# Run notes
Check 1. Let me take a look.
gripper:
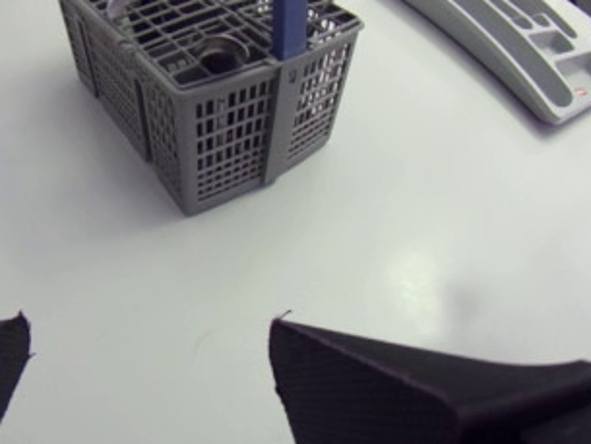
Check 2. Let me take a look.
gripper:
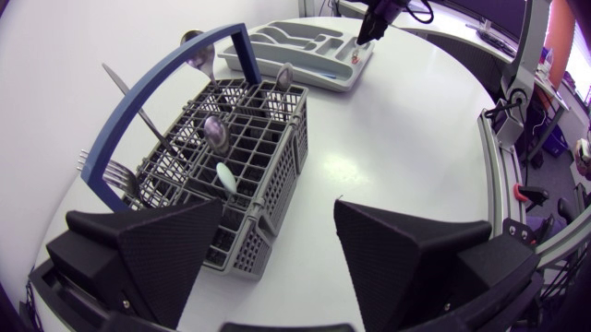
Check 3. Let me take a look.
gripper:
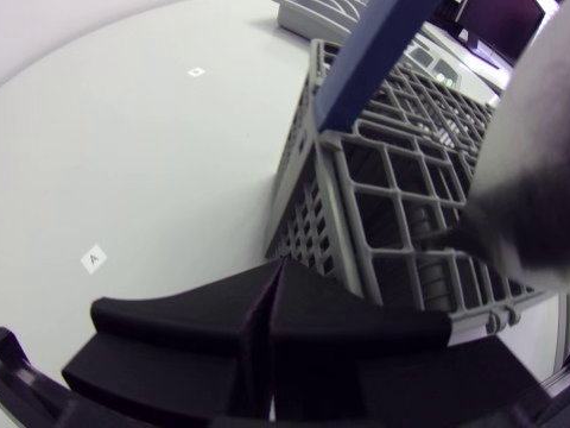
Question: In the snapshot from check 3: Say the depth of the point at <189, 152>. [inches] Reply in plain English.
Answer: The range from the camera to the point at <189, 152> is 8.5 inches.

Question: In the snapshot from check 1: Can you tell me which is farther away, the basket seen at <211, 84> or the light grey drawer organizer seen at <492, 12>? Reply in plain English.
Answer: Of the basket seen at <211, 84> and the light grey drawer organizer seen at <492, 12>, the more distant from the viewpoint is the light grey drawer organizer.

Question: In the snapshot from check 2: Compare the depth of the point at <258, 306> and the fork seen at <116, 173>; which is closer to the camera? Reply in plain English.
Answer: Comparing the point at <258, 306> with the fork seen at <116, 173>, the nearer to the camera is the fork seen at <116, 173>.

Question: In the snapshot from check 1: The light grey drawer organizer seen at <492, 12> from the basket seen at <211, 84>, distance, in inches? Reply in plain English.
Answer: The distance of the light grey drawer organizer seen at <492, 12> from the basket seen at <211, 84> is about 19.0 inches.

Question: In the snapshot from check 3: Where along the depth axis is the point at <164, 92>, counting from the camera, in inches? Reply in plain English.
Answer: In camera coordinates, the point at <164, 92> has a depth of 9.7 inches.

